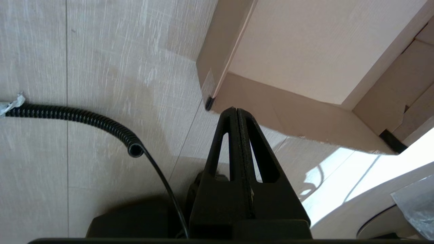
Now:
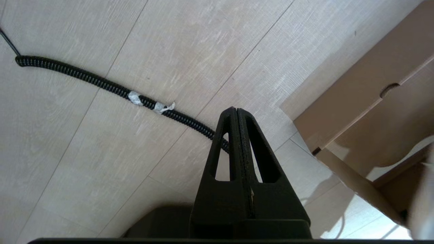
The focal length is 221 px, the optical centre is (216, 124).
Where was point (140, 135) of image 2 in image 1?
[18, 149]
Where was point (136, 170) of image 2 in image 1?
[51, 186]
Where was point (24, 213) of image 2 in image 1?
out of view
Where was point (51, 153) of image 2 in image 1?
out of view
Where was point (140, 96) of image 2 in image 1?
out of view
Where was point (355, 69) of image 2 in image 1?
out of view
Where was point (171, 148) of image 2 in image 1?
[69, 150]
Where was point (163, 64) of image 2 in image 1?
out of view
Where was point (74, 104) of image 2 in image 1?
out of view
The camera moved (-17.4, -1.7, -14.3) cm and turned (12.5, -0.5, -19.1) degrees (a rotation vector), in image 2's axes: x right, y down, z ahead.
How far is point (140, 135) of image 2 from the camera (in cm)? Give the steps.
In image 1: (18, 149)
Lens distortion: small
Without the rotation = (18, 149) rotated by (-12.5, 0.5, 19.1) degrees = (13, 130)
Disparity in x = 13 − 140 = -127 px
Pixels from centre = 13 − 216 = -203 px
Depth = (focal length × move right − pixels from centre × move ahead) / disparity = (221 × (-17.4) − (-203) × (-14.3)) / (-127) = (-3845.4 − 2902.9) / (-127) = -6748.3 / (-127) = 53.1 cm
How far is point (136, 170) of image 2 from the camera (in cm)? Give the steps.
In image 1: (51, 186)
Lens distortion: small
Without the rotation = (51, 186) rotated by (-12.5, 0.5, 19.1) degrees = (24, 178)
Disparity in x = 24 − 136 = -112 px
Pixels from centre = 24 − 216 = -192 px
Depth = (focal length × move right − pixels from centre × move ahead) / disparity = (221 × (-17.4) − (-192) × (-14.3)) / (-112) = (-3845.4 − 2745.6) / (-112) = -6591 / (-112) = 58.8 cm
